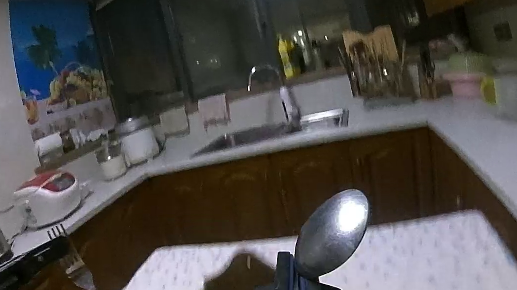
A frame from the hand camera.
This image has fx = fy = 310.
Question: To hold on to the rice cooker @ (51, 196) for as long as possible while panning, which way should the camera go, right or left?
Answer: left

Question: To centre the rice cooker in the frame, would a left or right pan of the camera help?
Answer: left

